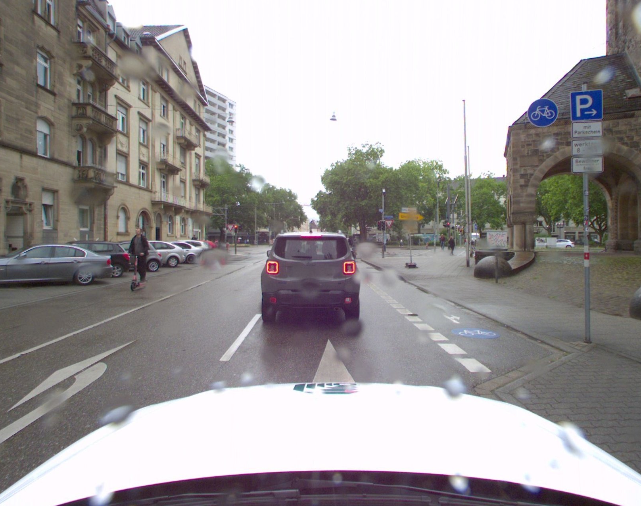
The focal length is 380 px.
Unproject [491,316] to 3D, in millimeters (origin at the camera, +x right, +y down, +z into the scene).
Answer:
(3341, 1211, 7599)

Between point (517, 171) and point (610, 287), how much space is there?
9.73 meters

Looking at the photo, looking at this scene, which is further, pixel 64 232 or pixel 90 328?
pixel 64 232

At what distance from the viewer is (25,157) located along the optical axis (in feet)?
60.9

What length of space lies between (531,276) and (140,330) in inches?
469

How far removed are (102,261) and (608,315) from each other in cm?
1488

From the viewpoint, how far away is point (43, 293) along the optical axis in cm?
1140

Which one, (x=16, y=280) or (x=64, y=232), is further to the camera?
(x=64, y=232)

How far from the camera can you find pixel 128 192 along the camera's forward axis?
94.2 feet

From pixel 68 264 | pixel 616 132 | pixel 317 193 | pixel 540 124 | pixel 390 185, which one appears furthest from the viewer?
pixel 317 193

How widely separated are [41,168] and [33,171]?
1.88 ft

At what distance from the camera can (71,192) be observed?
72.6 feet

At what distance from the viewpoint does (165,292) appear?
1170cm

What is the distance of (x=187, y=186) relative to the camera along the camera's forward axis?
139 feet

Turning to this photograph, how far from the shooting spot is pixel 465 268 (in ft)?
56.9

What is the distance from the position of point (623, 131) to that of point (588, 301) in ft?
40.9

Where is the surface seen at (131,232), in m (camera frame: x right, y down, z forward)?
(-14.55, -1.60, 29.49)

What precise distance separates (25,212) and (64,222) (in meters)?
2.71

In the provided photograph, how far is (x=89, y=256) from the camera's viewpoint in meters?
13.6

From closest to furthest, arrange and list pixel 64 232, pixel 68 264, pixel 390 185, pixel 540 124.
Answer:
pixel 540 124, pixel 68 264, pixel 64 232, pixel 390 185

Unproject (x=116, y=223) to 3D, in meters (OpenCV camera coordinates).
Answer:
(-14.50, -2.06, 27.11)

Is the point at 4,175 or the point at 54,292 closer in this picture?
the point at 54,292

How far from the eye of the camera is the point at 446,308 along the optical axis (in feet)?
28.2
